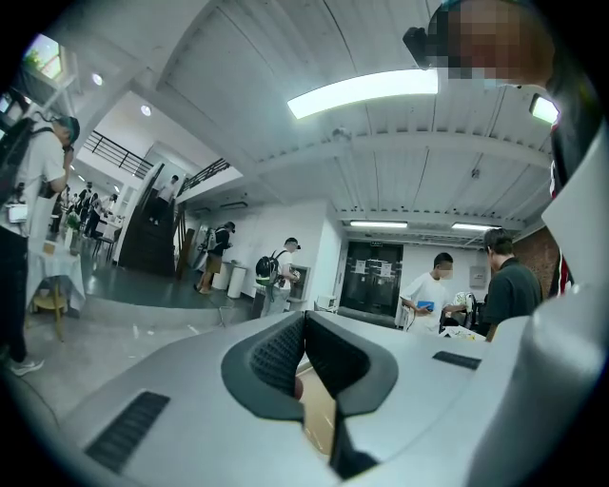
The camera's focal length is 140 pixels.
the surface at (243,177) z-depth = 2.60 m
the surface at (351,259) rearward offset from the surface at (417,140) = 3.99 m
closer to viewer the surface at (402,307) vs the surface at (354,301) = the surface at (402,307)
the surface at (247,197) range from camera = 4.01 m
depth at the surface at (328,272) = 3.47 m
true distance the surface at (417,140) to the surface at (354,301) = 4.92 m
